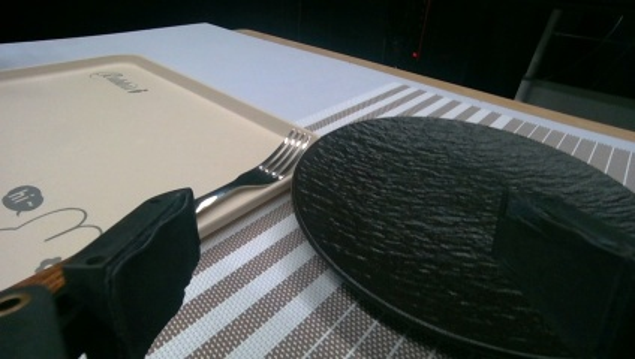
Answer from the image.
1. Camera-to-textured plate at (x=450, y=217) range?
197mm.
2. Depth of the spot at (x=223, y=166) from the viewer?
244mm.
3. Give the depth of the fork at (x=262, y=174) relative to the camera.
234mm.
4. Is it the case that the tray at (x=96, y=141) lies farther from the camera than the placemat at (x=277, y=298)? Answer yes or no.
Yes.
